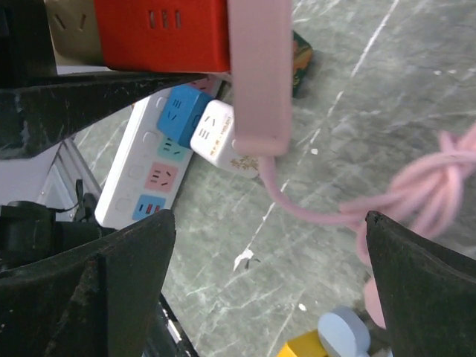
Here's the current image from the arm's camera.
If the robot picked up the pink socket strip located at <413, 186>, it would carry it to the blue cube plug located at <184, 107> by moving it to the left in the frame.
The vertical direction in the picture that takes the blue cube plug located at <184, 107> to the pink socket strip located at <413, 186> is down.
